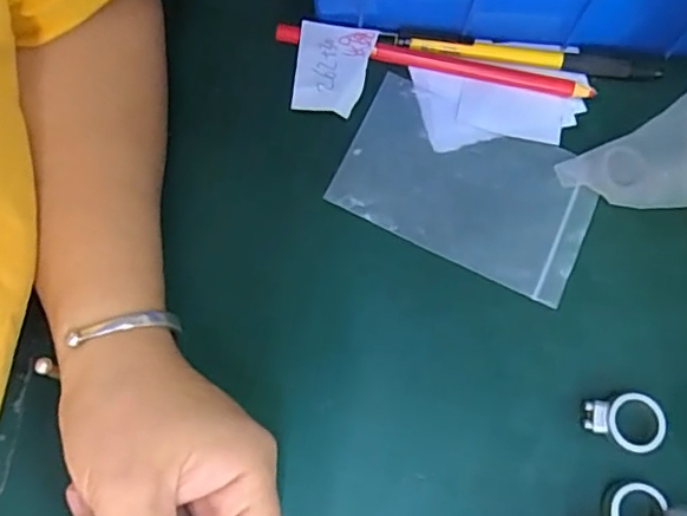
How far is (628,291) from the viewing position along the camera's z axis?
330 millimetres

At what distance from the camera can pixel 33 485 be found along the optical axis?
29.6 cm

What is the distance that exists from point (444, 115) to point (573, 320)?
123 mm

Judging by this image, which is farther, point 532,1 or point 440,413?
point 532,1

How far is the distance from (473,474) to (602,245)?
129 millimetres

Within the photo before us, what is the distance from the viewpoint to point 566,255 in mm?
331

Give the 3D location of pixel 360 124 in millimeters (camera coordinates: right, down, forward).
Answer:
(9, -70, 343)

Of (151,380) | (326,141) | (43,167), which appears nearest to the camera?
(151,380)

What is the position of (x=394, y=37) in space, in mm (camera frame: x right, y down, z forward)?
(28, -121, 356)

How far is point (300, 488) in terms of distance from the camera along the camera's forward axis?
0.298 metres

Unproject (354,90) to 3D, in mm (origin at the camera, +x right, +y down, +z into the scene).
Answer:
(6, -88, 342)

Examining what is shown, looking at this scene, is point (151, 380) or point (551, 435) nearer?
point (151, 380)

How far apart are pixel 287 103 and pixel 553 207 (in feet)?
0.480

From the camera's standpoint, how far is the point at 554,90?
35.1 cm

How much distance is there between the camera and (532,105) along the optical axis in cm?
34.9

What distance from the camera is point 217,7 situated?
36.2 cm

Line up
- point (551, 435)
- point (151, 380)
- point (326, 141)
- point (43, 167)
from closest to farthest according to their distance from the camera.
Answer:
point (151, 380) → point (43, 167) → point (551, 435) → point (326, 141)

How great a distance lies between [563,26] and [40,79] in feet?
0.884

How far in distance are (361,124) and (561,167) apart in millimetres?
105

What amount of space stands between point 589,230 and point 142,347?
0.222 meters

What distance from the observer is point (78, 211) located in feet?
0.868

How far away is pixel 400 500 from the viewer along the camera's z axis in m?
0.298

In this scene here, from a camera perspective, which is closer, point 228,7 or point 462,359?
point 462,359
